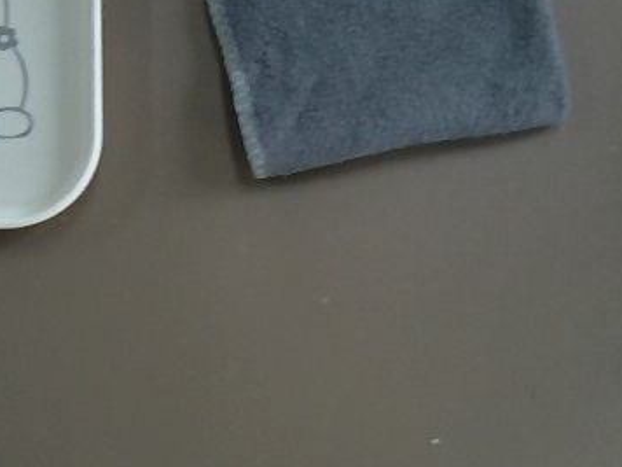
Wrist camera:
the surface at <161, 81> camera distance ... 0.316 meters
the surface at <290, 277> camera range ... 0.310 meters
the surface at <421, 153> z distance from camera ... 0.317 meters
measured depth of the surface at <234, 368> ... 0.306 meters
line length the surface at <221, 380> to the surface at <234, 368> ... 0.007 meters
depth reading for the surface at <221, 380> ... 0.306 meters
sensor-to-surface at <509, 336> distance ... 0.310 meters
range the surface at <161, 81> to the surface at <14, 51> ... 0.058 meters
